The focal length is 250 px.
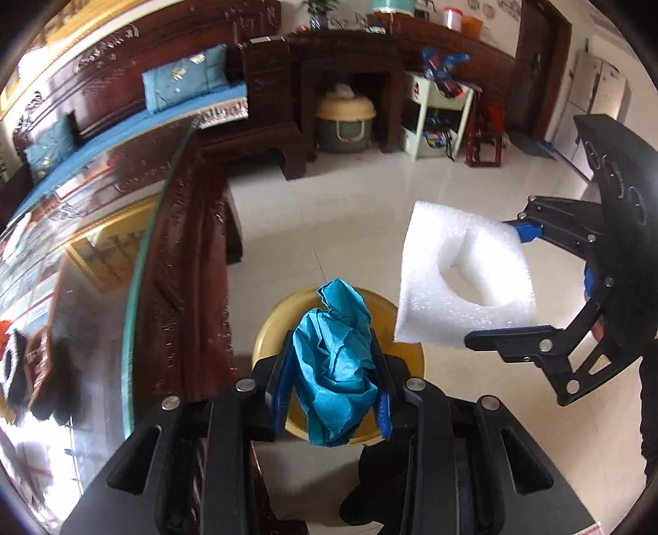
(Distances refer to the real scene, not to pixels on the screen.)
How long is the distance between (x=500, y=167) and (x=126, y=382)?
6.792ft

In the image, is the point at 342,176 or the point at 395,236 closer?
the point at 395,236

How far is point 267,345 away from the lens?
40.7 cm

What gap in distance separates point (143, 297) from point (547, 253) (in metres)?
1.455

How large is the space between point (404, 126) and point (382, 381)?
4.966ft

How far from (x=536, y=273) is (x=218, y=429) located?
1.226 metres

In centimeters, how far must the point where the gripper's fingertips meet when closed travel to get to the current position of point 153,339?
19.0

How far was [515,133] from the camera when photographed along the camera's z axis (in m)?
1.924

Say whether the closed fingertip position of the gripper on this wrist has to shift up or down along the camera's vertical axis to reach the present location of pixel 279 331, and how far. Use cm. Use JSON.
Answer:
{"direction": "down", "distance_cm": 6.6}

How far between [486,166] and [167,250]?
1820 millimetres

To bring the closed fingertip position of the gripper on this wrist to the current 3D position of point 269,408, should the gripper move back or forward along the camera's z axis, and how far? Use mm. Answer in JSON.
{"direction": "back", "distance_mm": 61}

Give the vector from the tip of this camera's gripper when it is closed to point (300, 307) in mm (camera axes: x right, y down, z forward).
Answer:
(-56, 25, 328)

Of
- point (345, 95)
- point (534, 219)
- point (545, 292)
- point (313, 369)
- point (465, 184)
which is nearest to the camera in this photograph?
point (313, 369)

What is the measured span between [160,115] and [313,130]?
76.9 centimetres

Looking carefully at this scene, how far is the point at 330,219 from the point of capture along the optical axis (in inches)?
38.07

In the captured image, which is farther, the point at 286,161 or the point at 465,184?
the point at 465,184

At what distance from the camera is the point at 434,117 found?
1234mm

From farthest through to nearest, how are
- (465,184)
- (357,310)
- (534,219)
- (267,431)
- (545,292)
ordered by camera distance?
(465,184), (545,292), (534,219), (357,310), (267,431)

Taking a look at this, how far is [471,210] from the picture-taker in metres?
1.056

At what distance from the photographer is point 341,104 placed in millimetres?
1052

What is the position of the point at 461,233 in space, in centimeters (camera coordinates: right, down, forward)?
(8.2, -2.6, 14.2)

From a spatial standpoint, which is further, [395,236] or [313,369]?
[395,236]

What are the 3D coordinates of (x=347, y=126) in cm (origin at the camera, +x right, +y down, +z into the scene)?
(8.7, -75.2, 112.9)

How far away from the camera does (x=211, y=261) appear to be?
0.419 metres

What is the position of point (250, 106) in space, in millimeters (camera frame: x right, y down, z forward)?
(-316, -665, 805)

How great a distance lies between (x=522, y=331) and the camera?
102mm

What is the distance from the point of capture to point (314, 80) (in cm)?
87.0
